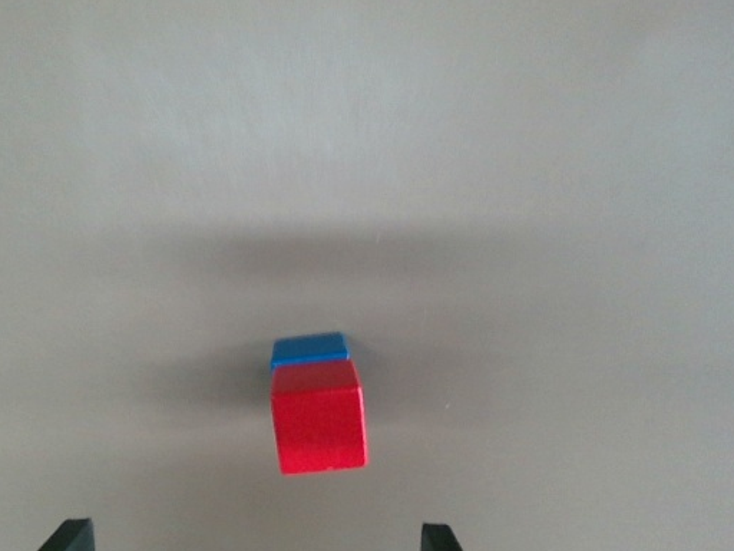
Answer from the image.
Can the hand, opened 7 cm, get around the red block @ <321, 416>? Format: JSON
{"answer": true}

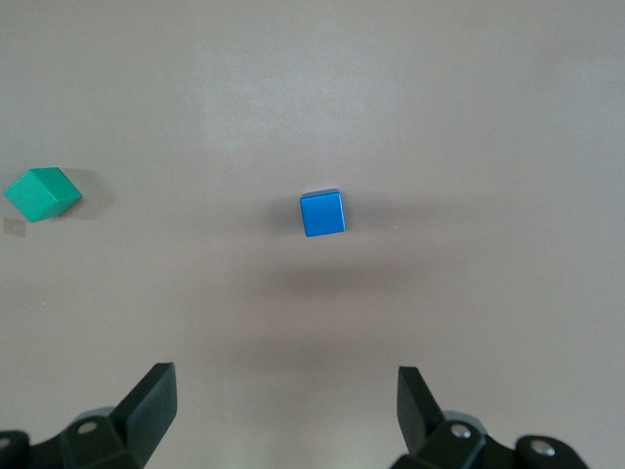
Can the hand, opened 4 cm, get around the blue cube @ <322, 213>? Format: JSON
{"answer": false}

